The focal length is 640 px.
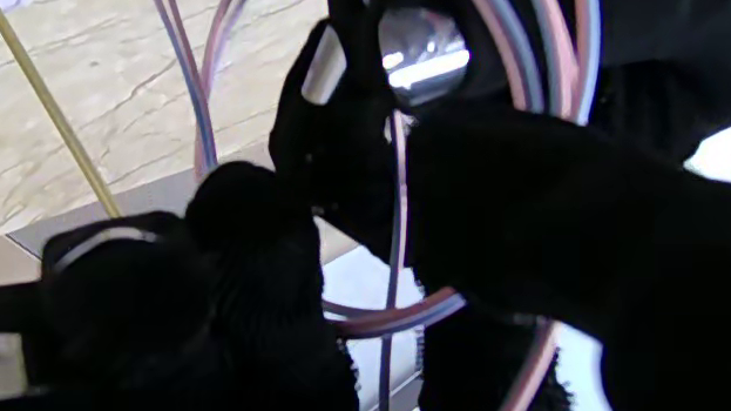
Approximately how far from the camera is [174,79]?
0.42 metres

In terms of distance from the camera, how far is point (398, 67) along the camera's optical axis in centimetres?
11.2

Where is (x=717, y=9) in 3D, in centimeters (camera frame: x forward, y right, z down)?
(12.6, 6.6, -3.7)

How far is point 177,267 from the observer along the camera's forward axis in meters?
0.08

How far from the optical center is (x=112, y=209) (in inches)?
8.05

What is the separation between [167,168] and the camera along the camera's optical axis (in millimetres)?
544

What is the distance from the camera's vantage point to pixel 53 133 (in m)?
0.39

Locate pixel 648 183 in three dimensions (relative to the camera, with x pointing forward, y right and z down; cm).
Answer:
(7.0, 2.9, -0.2)

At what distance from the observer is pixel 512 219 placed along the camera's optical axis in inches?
3.08

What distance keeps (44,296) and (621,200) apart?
6.8 cm

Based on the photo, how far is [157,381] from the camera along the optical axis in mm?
72

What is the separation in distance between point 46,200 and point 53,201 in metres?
0.01

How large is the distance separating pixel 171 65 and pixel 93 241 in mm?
351

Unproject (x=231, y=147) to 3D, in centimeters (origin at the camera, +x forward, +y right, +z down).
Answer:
(60.0, -12.8, -5.5)

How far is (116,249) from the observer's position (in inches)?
3.18
